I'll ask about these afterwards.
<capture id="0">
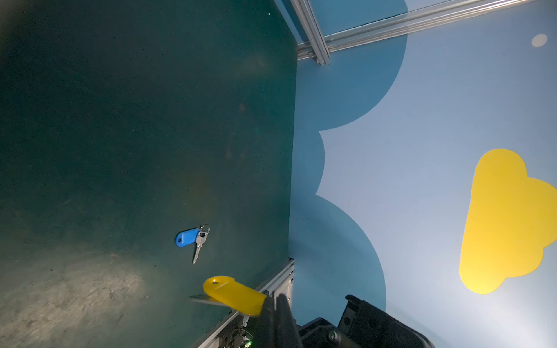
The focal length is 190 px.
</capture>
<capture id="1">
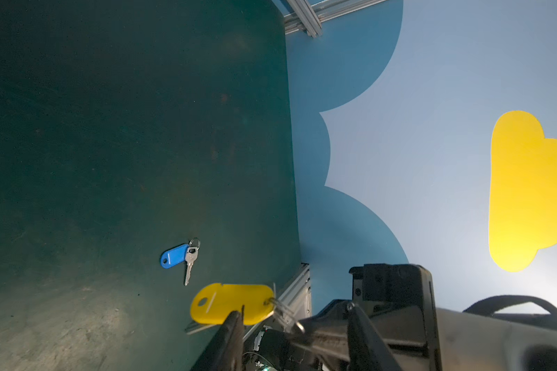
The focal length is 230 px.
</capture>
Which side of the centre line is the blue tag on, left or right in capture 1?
left
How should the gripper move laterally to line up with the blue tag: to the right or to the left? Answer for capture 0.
left
